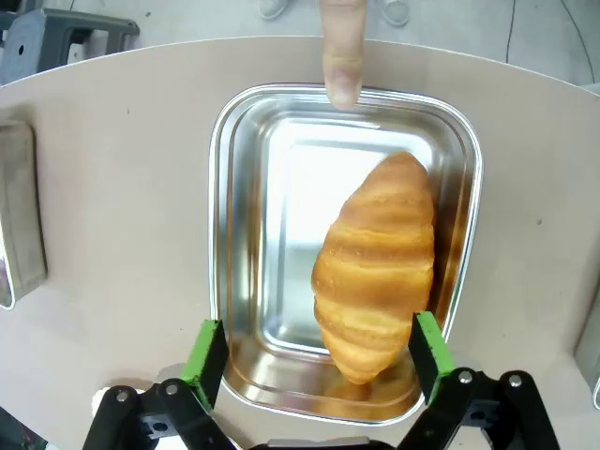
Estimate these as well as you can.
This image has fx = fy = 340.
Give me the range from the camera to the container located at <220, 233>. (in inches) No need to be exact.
around 7 in

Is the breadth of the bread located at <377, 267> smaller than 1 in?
no

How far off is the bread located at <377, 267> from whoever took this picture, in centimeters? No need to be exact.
around 17 cm

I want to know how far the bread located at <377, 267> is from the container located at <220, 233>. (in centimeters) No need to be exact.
around 8 cm

